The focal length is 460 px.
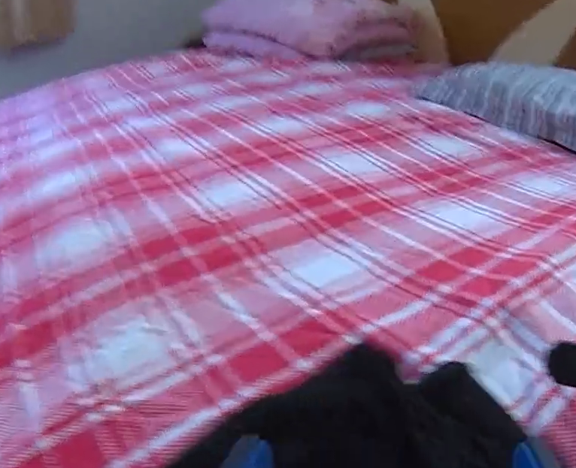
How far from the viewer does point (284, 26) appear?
1.140 m

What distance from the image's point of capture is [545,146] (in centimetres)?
61.2

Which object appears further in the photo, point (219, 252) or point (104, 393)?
point (219, 252)

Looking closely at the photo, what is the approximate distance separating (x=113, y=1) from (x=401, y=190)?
1782 millimetres

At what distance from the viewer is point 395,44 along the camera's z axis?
1.122 metres

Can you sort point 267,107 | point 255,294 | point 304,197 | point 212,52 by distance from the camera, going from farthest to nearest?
point 212,52
point 267,107
point 304,197
point 255,294

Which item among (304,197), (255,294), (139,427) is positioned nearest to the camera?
(139,427)

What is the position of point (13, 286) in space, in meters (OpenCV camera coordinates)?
(-0.240, 0.031, 0.345)

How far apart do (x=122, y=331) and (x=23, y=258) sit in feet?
0.544

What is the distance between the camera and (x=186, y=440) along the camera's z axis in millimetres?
222

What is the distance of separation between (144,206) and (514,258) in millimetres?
344

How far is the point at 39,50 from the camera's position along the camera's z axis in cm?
161.9

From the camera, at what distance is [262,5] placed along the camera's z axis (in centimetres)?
122.6

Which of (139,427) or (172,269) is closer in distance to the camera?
(139,427)

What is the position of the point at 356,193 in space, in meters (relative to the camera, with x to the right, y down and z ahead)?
(0.067, -0.041, 0.453)

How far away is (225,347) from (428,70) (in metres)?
0.966

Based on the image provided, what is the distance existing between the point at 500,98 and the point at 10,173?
795 mm

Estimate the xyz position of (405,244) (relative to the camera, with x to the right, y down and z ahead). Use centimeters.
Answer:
(9.7, 0.8, 37.2)

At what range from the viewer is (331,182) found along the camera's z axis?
473 mm

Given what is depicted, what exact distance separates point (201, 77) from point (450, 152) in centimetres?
58.6

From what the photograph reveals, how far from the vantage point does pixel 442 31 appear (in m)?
1.196

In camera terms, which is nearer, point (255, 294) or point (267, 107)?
point (255, 294)

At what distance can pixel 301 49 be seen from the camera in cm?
110.5
